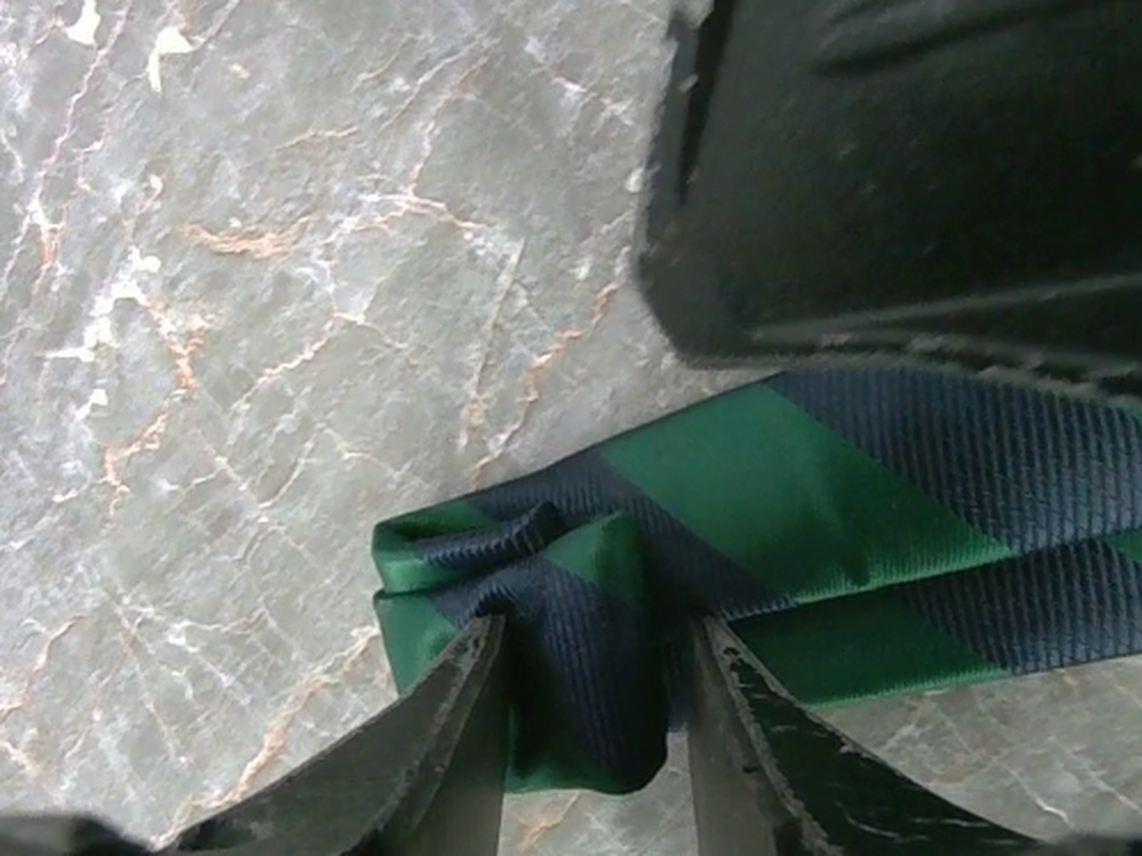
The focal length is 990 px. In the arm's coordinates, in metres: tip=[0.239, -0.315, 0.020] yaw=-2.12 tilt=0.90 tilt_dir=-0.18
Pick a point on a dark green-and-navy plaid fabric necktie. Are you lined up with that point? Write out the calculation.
Dark green-and-navy plaid fabric necktie: pixel (934, 529)
Where the gripper would land if lowered straight down: (597, 643)
Error right in the image ≈ 0.048 m
Error up in the image ≈ 0.019 m
Image right, in the arm's axes = (cos(yaw), sin(yaw)) = (cos(-2.12), sin(-2.12)) = (-0.522, -0.853)
Image up, in the arm's axes = (-sin(yaw), cos(yaw)) = (0.853, -0.522)
Move = error right × image right + error up × image up = 0.048 × (-0.522, -0.853) + 0.019 × (0.853, -0.522) = (-0.009, -0.051) m
New position = tip + move = (0.239, -0.315) + (-0.009, -0.051) = (0.230, -0.366) m
Distance to move = √((-0.009)² + (-0.051)²) = 0.052 m
Lined up (within 0.02 m)? 0.052 ≥ 0.02, so no
